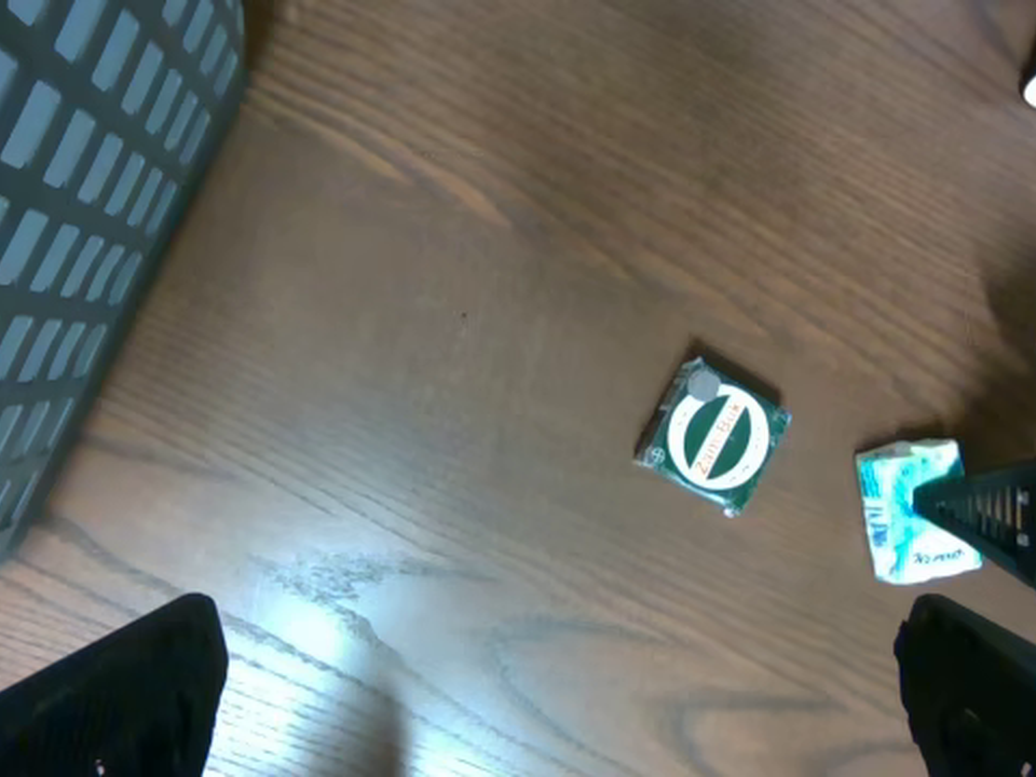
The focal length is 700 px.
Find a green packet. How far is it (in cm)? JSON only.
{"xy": [711, 439], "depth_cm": 37.7}
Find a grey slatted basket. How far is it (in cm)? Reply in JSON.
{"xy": [48, 106], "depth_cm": 21.0}
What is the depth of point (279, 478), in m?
0.374
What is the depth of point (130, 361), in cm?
36.6
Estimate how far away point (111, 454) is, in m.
0.364
